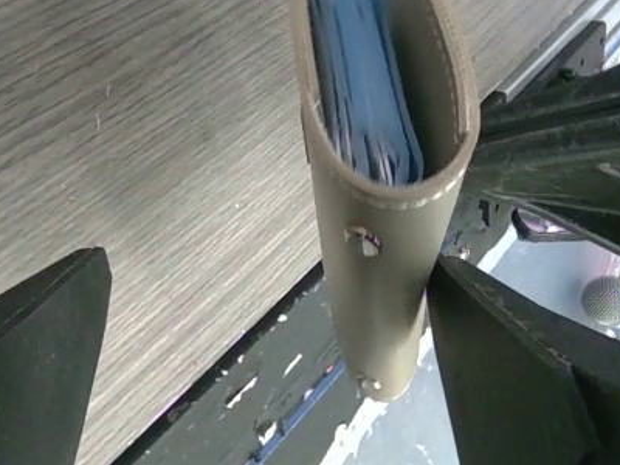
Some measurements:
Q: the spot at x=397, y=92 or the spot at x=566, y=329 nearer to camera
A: spot at x=566, y=329
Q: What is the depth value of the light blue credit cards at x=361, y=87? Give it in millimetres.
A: 118
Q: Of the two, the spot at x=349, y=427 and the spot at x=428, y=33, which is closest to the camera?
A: spot at x=428, y=33
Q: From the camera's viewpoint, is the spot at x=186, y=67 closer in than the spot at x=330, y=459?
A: yes
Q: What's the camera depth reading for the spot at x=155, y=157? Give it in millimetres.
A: 213
